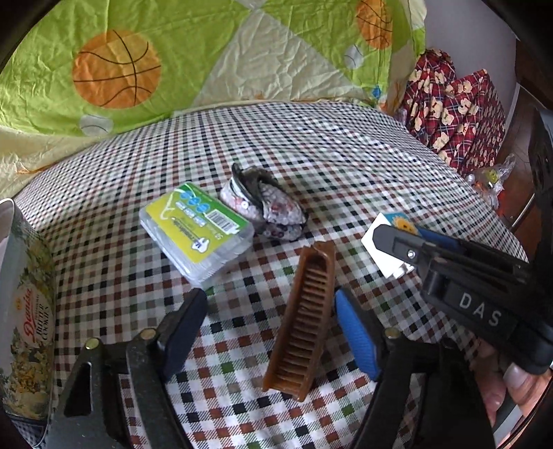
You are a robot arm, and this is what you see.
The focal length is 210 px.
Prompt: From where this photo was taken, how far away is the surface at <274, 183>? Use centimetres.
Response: About 15.7 centimetres.

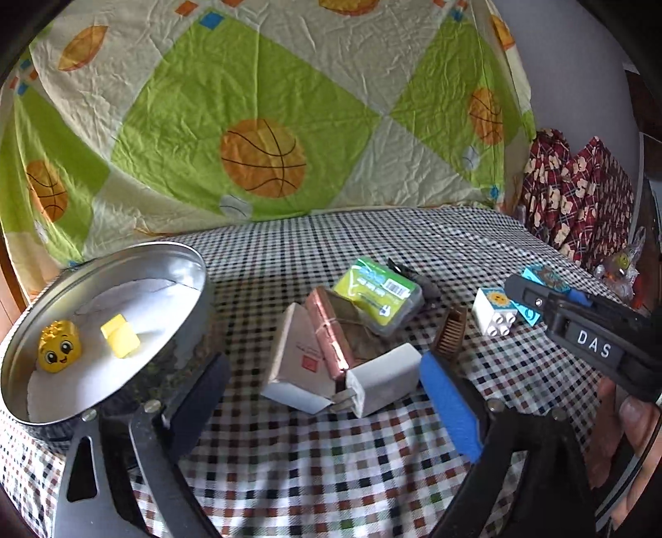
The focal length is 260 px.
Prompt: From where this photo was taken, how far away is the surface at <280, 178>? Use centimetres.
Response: About 43.6 centimetres.

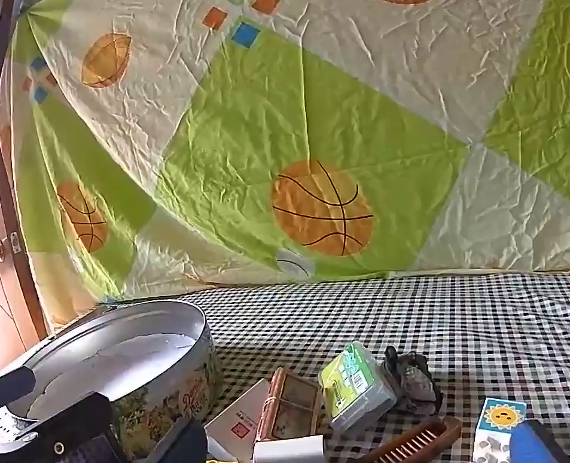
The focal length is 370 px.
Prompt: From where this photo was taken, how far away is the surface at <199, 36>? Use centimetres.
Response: About 56.5 centimetres.

